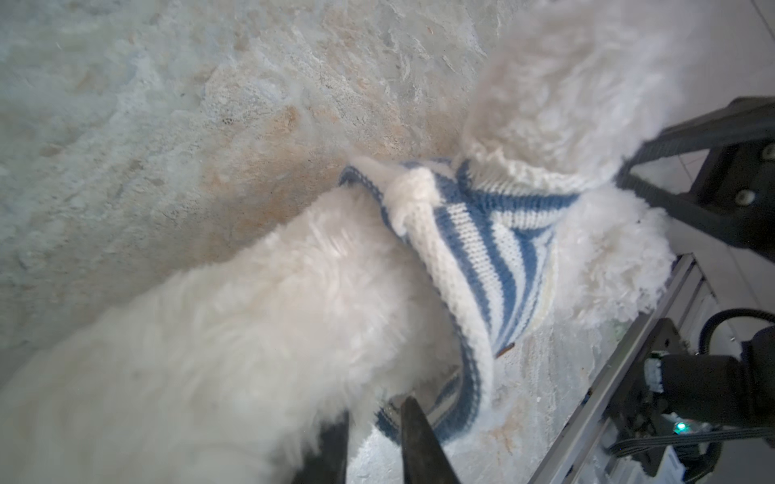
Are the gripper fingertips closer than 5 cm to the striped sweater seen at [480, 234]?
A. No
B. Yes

A.

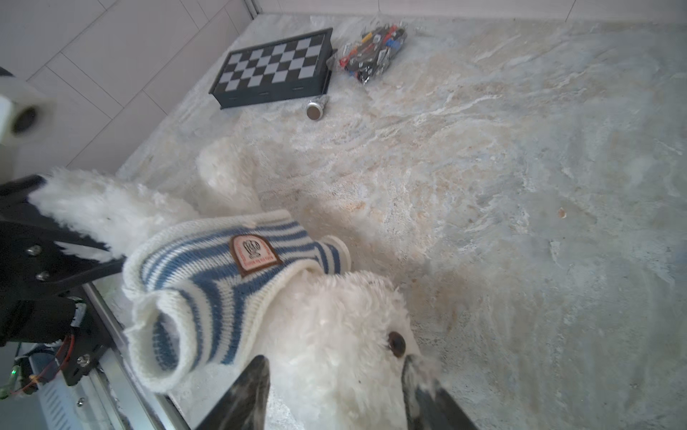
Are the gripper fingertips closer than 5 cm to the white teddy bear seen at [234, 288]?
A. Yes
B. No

B.

